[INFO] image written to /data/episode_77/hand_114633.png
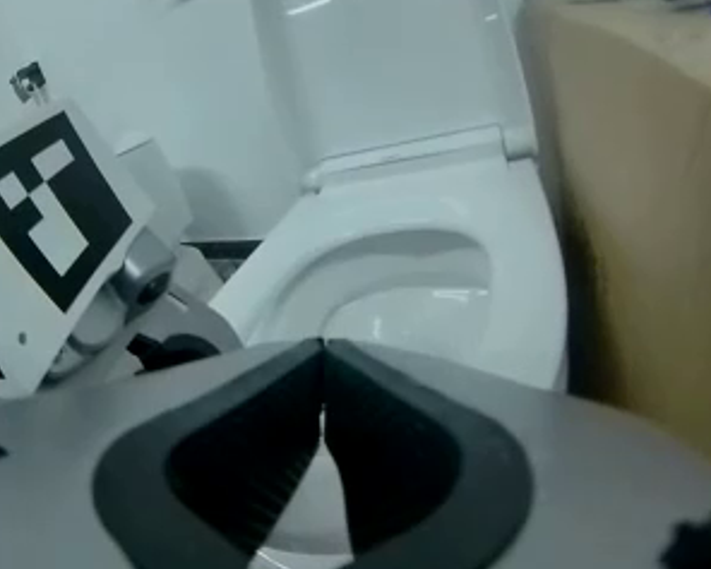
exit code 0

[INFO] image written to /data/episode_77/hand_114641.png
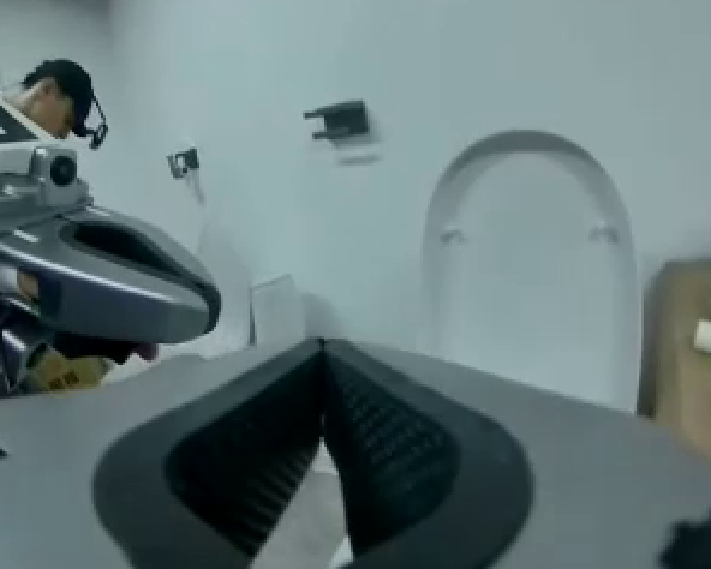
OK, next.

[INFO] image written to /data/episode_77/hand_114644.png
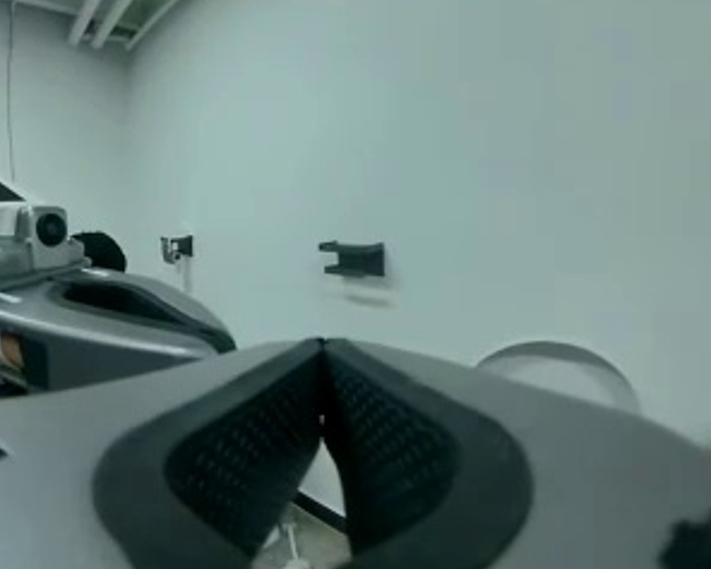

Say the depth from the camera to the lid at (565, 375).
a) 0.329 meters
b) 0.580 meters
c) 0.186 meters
b

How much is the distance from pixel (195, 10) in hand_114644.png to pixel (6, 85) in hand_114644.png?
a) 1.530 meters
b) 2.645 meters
a

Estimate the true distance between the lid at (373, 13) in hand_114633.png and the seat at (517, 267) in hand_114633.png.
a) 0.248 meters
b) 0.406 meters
b

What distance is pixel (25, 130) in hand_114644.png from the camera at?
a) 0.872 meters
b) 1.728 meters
b

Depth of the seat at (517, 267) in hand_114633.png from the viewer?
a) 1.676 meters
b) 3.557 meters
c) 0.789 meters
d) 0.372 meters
d

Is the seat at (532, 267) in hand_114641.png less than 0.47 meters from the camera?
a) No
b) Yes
a

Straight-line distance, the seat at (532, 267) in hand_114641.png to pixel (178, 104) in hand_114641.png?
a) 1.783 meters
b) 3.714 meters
a

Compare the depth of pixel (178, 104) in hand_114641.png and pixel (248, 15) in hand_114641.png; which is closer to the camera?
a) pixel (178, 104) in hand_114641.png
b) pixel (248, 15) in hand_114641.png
b

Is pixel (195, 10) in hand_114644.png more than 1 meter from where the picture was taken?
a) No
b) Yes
b

